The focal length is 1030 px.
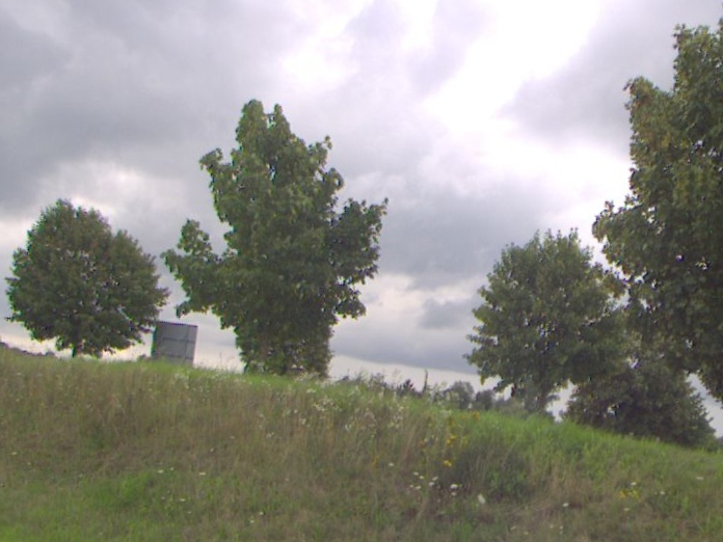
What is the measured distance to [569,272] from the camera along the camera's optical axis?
43.5 metres

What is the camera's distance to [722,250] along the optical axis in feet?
56.8

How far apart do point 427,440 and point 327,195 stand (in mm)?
12194

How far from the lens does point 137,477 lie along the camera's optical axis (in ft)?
38.1

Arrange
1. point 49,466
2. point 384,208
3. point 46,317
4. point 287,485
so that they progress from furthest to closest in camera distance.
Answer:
1. point 46,317
2. point 384,208
3. point 49,466
4. point 287,485

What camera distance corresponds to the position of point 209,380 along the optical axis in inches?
536

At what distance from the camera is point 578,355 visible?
4189cm

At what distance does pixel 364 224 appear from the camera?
2281cm

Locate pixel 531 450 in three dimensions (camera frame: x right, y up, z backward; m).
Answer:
(1.63, -1.65, -9.68)

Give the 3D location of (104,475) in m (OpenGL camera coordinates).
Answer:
(-2.96, -2.28, -12.10)

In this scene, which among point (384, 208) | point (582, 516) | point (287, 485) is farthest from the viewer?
point (384, 208)

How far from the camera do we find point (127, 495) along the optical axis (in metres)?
11.2

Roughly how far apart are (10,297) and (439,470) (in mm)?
57614

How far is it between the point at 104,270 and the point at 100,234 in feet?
6.89

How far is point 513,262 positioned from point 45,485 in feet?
110

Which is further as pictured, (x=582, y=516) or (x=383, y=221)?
(x=383, y=221)

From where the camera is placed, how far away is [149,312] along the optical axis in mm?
65413

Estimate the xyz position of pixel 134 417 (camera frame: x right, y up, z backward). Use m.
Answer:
(-2.81, -1.78, -13.09)

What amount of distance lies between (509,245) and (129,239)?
29.9m

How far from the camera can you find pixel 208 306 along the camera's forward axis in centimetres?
2240

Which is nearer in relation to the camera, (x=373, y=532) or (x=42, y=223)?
(x=373, y=532)

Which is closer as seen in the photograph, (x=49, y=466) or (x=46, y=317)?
(x=49, y=466)

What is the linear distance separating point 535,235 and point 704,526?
120 feet
